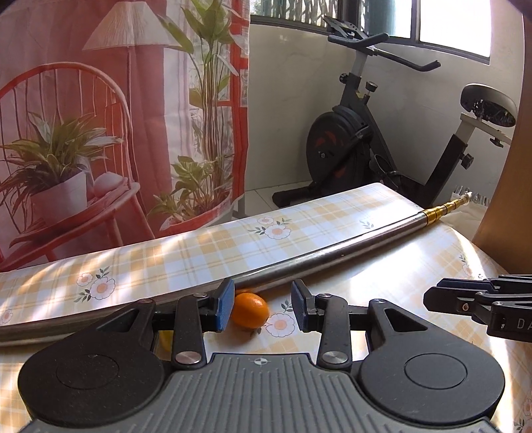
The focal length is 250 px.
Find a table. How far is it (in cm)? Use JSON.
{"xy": [415, 266], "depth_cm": 31.6}
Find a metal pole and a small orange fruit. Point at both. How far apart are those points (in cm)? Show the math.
Metal pole: at (299, 262), depth ≈ 28.9 cm
Small orange fruit: at (249, 308), depth ≈ 23.4 cm
Gap in the image plane ≈ 6.7 cm
Depth gap = 28.9 - 23.4 = 5.5 cm
Straight-line distance = sqrt(gap in the image plane^2 + depth gap^2) = sqrt(6.7^2 + 5.5^2) = 8.7 cm
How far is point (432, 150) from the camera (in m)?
0.92
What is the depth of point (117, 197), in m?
0.55
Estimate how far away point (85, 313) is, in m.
0.21
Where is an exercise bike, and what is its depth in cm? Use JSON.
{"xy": [365, 133], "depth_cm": 96.7}
